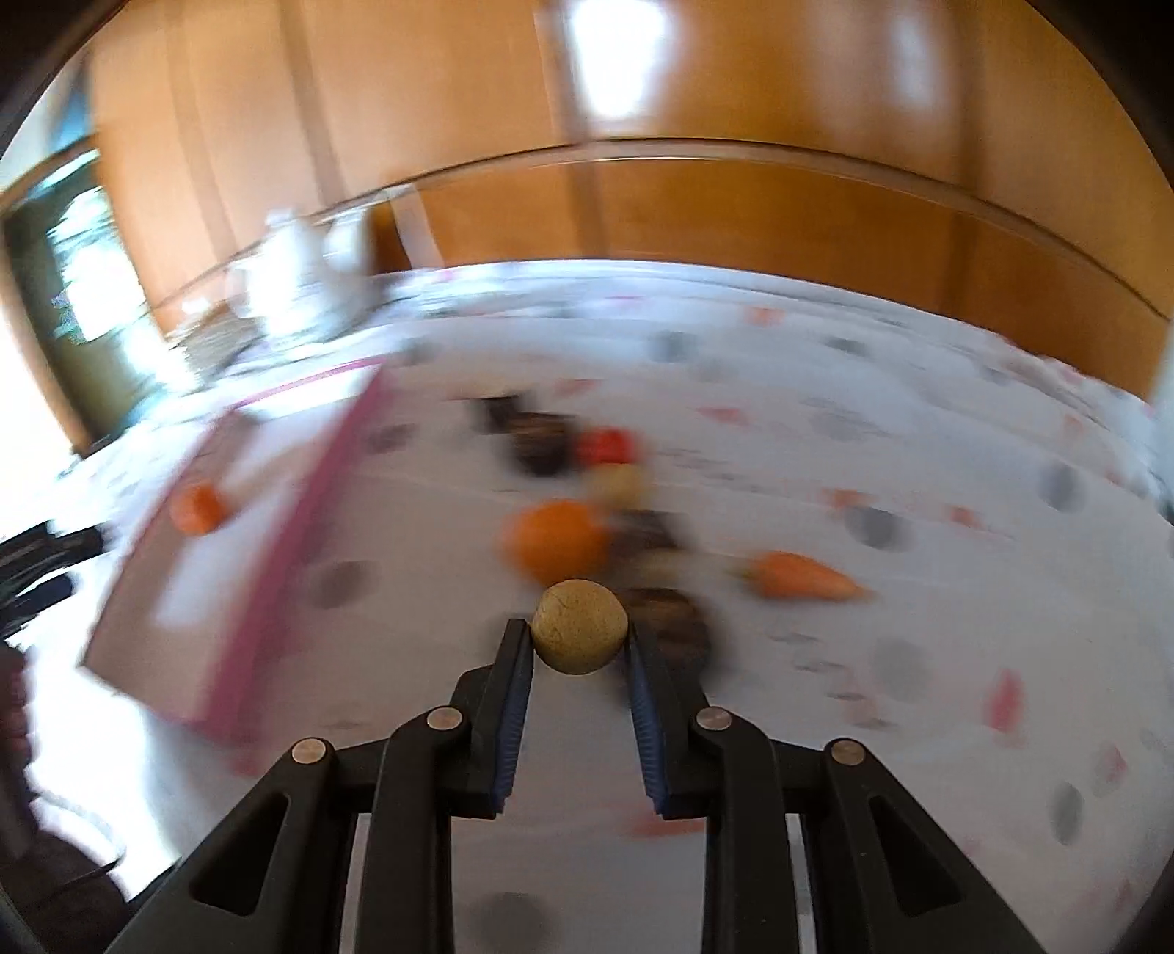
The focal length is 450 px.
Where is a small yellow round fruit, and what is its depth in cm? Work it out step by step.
Pixel: (580, 621)
Endpoints: (561, 671), (596, 583)
Apparent size = √((596 - 561)² + (671 - 583)²) = 95 px
Physical size ≈ 2.5 cm
Depth = focal length · physical size / apparent size = 450 · 2.5 / 95 = 11.8 cm
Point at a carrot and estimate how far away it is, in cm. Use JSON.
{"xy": [776, 574], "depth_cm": 17.3}
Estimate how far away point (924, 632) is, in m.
0.16
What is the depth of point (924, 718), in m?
0.13
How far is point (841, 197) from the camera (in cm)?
28.7
